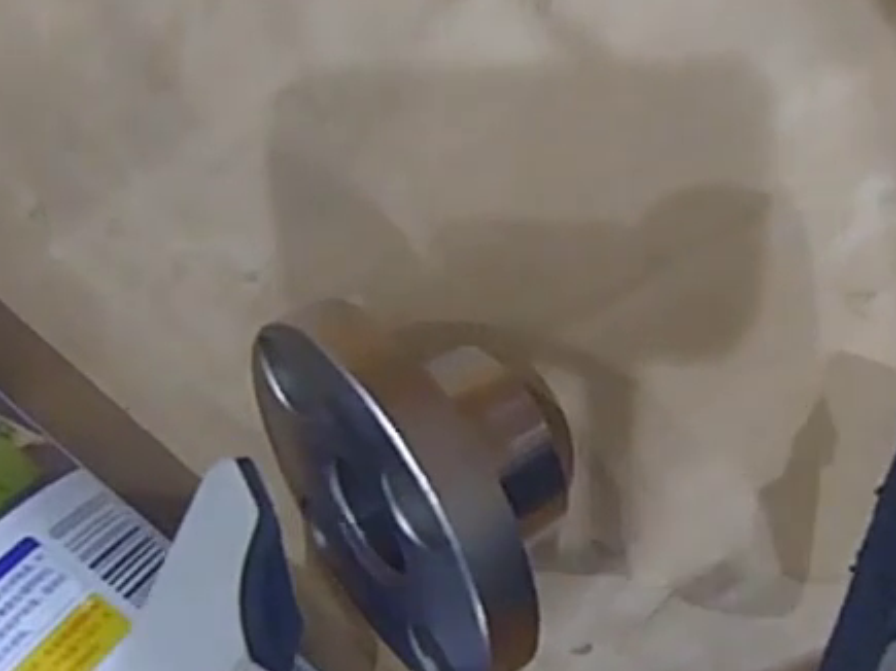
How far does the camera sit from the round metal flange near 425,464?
0.104 m
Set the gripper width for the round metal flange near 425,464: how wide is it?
0.037 m
